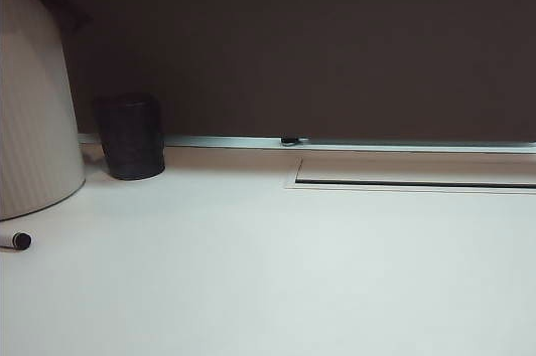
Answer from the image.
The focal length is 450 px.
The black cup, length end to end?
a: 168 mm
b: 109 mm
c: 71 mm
b
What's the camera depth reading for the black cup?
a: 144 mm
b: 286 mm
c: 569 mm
c
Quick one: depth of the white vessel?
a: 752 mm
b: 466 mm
b
